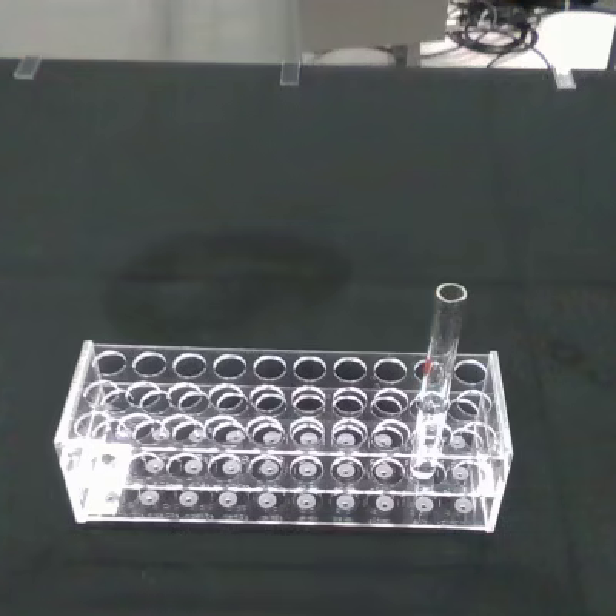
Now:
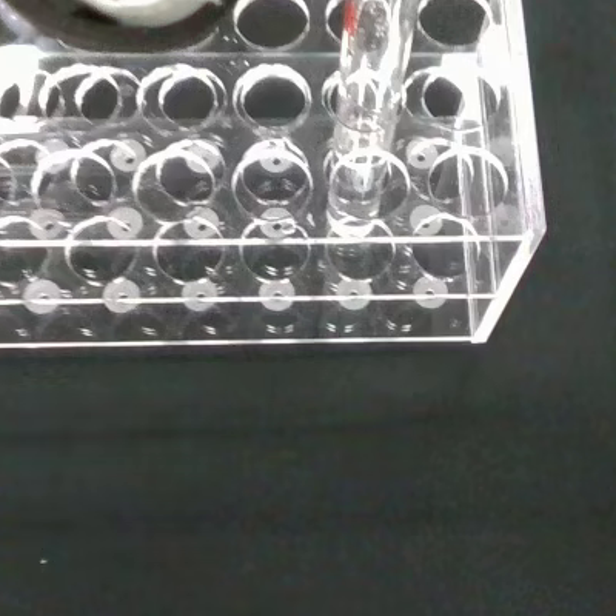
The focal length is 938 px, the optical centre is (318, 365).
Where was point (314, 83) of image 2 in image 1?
[409, 398]
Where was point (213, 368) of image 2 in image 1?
[351, 538]
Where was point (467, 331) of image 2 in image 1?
[483, 523]
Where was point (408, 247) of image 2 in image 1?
[452, 471]
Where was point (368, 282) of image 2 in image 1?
[432, 487]
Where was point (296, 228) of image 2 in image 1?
[400, 456]
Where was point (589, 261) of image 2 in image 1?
[546, 496]
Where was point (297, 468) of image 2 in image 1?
[397, 587]
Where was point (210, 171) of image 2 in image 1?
[360, 433]
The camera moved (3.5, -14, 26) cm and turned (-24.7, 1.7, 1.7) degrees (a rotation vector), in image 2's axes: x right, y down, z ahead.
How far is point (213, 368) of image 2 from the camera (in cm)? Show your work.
In image 1: (351, 538)
Lens distortion: small
Without the rotation = (351, 538) rotated by (24.7, -1.7, -1.7) degrees = (322, 126)
Shift in y = 126 − 368 = -242 px
Pixels from centre = 126 − 365 = -239 px
Depth = (focal length × move down − pixels from centre × move ahead) ÷ shift = (938 × (-14) − (-239) × 26) ÷ (-242) = (-13132 − (-6214)) ÷ (-242) = -6918 ÷ (-242) = 28.6 cm
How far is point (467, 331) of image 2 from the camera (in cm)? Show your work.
In image 1: (483, 523)
Lens distortion: small
Without the rotation = (483, 523) rotated by (24.7, -1.7, -1.7) degrees = (456, 107)
Shift in y = 107 − 331 = -224 px
Pixels from centre = 107 − 365 = -258 px
Depth = (focal length × move down − pixels from centre × move ahead) ÷ shift = (938 × (-14) − (-258) × 26) ÷ (-224) = (-13132 − (-6708)) ÷ (-224) = -6424 ÷ (-224) = 28.7 cm
